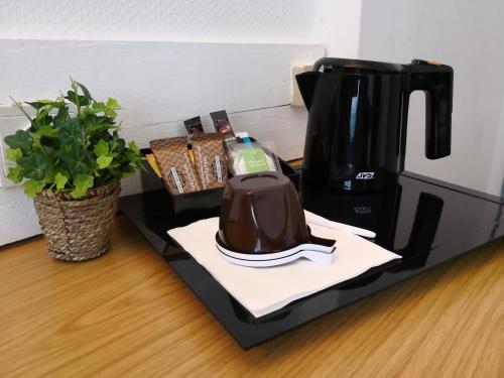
Which of the spot at <238, 39> and the white paper napkin at <283, 276> is at the greater distance from the camera?
(1) the white paper napkin at <283, 276>
(2) the spot at <238, 39>
Answer: 2
Which of the black electric kettle at <369, 120> and the spot at <431, 312> is at the greater distance from the camera?
(1) the black electric kettle at <369, 120>
(2) the spot at <431, 312>
Answer: 1
Which of the kettle lid at <356, 67> and the spot at <235, 236> is at the greater distance from the camera?
(1) the kettle lid at <356, 67>
(2) the spot at <235, 236>
Answer: 1
how far away is the white paper napkin at <283, 276> from the black electric kettle at <369, 120>
(1) 48.3 cm
(2) 26.7 cm
Answer: 2
distance from the spot at <431, 312> to the kettle lid at <356, 67>?
(1) 30.2 cm
(2) 16.6 cm
Answer: 1
Tell me the distance from the viewpoint to the spot at <452, 322>.
(1) 11.6 cm
(2) 6.0 cm
(3) 44.0 cm
(4) 22.6 cm
Answer: 3
